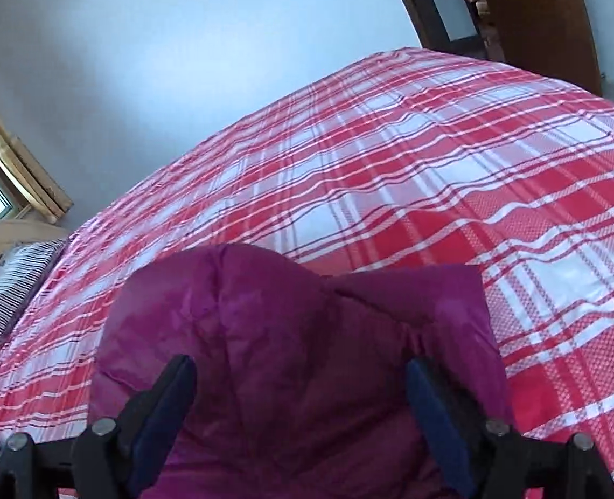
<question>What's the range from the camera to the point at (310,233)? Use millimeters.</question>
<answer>339 mm</answer>
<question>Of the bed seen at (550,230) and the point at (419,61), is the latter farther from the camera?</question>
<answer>yes</answer>
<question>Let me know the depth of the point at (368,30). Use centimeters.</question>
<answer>173.6 cm</answer>
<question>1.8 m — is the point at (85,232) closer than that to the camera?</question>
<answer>yes</answer>
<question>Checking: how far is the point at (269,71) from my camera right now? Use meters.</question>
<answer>1.842 m</answer>
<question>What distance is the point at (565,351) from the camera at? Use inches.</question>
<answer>5.2 in</answer>
